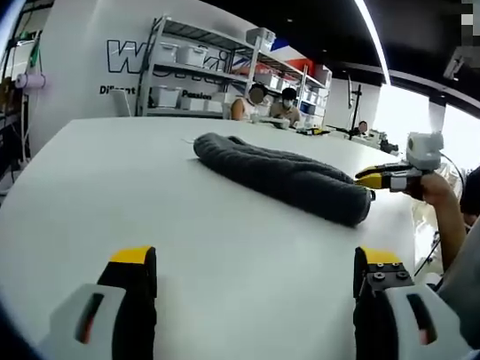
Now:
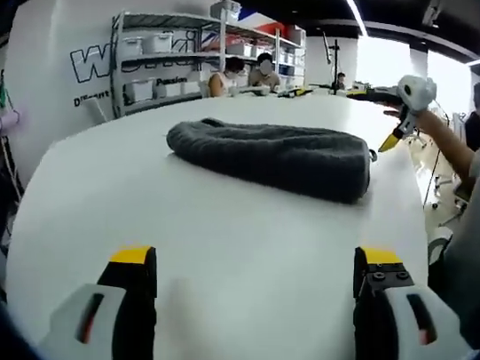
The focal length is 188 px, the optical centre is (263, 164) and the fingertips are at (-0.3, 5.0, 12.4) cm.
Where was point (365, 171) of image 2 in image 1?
[367, 199]
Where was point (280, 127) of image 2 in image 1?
[297, 156]
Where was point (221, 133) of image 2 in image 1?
[244, 150]
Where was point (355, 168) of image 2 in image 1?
[358, 193]
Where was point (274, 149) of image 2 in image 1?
[292, 170]
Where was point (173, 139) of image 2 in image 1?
[200, 146]
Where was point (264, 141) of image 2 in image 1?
[286, 161]
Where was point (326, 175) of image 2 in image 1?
[333, 197]
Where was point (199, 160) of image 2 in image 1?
[220, 168]
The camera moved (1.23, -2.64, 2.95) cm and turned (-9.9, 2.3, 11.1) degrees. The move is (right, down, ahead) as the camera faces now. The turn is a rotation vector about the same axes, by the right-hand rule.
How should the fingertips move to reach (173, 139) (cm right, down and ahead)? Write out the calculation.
In image 1: (200, 146)
Lens distortion: too large to triangulate
Depth by eye ~ 31.5 cm
Right of the camera ~ -16.4 cm
Down from the camera ~ -4.6 cm
Offset = (right, down, depth) - fingertips = (-16.4, -4.6, 31.5) - (-0.3, 5.0, 12.4) = (-16.1, -9.6, 19.1) cm
Between the fingers? no
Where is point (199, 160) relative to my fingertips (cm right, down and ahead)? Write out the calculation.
In image 1: (220, 168)
Lens distortion: small
Without the rotation = (220, 168) rotated by (9.9, -2.3, -11.1) degrees = (210, 145)
Shift in y = 145 - 160 = -15 px
Pixels from centre = 145 - 164 = -19 px
Depth = (focal length * move down - pixels from centre * move ahead) / shift = (188 * (-2.64) - (-19) * 2.95) / (-15) = (-496.32 - (-56.05)) / (-15) = -440.27 / (-15) = 29.4 cm
Right of the camera ~ -10.4 cm
Down from the camera ~ -0.6 cm
Offset = (right, down, depth) - fingertips = (-10.4, -0.6, 29.4) - (-0.3, 5.0, 12.4) = (-10.1, -5.6, 17.0) cm
Between the fingers? no
